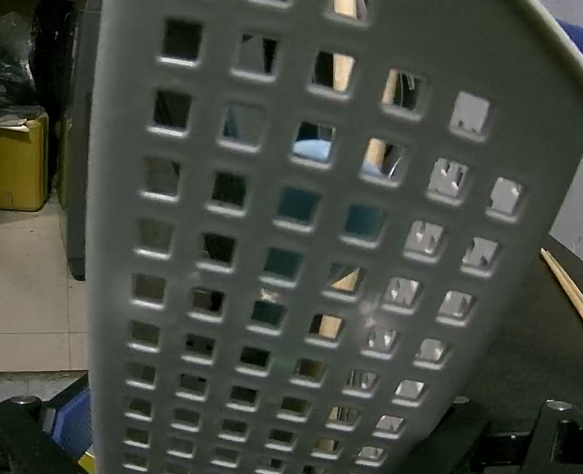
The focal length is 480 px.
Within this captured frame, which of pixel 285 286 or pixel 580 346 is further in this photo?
pixel 580 346

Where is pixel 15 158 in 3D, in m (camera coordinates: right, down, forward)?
(-0.983, -0.296, 1.496)

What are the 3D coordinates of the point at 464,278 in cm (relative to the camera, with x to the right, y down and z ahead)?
(2.7, 0.6, 7.0)

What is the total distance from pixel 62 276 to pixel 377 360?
150.6 centimetres

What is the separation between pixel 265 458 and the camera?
0.090 meters

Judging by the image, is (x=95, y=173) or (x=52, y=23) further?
(x=52, y=23)

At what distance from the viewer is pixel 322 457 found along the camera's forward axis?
8.8cm

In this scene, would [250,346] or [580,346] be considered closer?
[250,346]

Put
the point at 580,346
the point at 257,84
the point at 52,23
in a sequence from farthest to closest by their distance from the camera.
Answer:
the point at 52,23, the point at 580,346, the point at 257,84

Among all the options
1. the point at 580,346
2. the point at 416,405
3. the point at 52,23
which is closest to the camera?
the point at 416,405

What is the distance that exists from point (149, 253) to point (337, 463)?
57 mm

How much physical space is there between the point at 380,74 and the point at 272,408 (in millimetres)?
59

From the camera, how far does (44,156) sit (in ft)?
5.114

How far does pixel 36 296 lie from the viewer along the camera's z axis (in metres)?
1.271

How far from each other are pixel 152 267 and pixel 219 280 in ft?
0.035

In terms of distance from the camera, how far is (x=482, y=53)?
0.055 meters

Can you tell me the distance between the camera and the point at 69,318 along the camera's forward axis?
1240mm

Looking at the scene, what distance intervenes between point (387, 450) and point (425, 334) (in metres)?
0.029

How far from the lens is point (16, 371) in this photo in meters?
1.020

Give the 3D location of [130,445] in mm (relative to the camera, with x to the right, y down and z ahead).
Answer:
(-34, 44, 90)

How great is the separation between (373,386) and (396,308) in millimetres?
17

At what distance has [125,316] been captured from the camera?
0.248 feet

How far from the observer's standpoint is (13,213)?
160.2 cm
